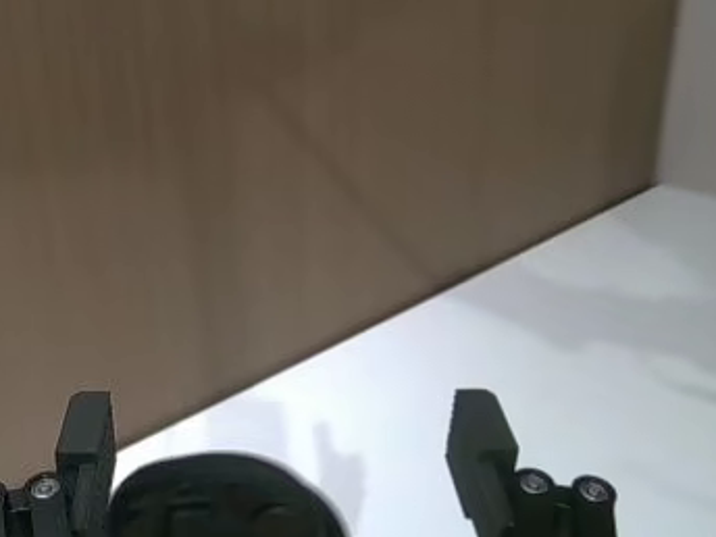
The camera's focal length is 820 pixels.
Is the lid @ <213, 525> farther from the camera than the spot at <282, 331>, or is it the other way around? Farther: the spot at <282, 331>
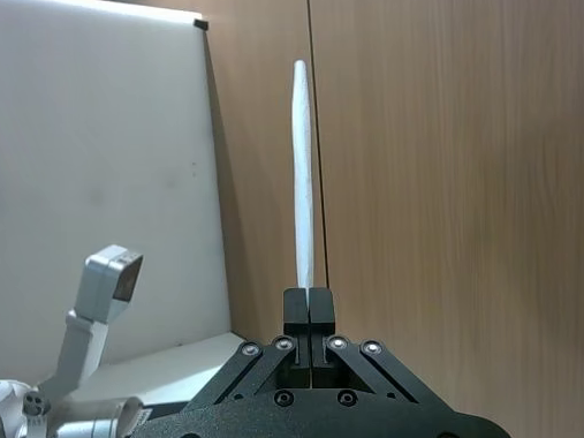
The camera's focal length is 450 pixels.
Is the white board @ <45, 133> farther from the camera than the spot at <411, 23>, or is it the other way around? Farther: the white board @ <45, 133>
